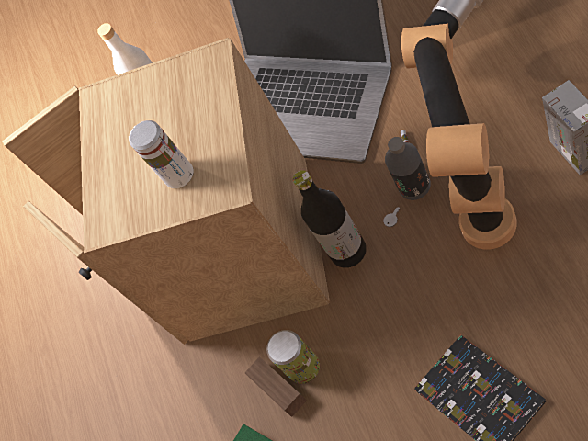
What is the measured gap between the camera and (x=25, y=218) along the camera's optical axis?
2.227 meters

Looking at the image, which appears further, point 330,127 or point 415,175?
point 330,127

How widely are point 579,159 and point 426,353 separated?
45.6 cm

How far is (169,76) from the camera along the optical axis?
1.694 metres

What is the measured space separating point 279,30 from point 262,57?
0.095 meters

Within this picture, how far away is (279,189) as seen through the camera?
1.731 meters

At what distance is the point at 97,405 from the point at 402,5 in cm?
108.7

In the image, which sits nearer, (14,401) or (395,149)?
(395,149)

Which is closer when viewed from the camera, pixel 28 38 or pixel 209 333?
pixel 209 333

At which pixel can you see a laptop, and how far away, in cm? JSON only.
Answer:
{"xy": [320, 69], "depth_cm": 213.0}

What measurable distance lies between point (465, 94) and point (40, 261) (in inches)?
39.32

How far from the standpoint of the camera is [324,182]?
2008mm

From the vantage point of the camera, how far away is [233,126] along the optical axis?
1.598 metres

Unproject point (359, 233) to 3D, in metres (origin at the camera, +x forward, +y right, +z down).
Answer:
(1.873, 0.128, 0.026)

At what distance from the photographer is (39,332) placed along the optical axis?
2069mm

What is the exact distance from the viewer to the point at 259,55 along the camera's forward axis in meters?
2.191

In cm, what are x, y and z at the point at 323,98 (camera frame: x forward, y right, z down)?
(208.9, 6.5, -26.4)

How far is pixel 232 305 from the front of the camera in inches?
71.85

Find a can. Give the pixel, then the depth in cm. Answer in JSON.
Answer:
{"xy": [161, 153], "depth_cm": 148.8}
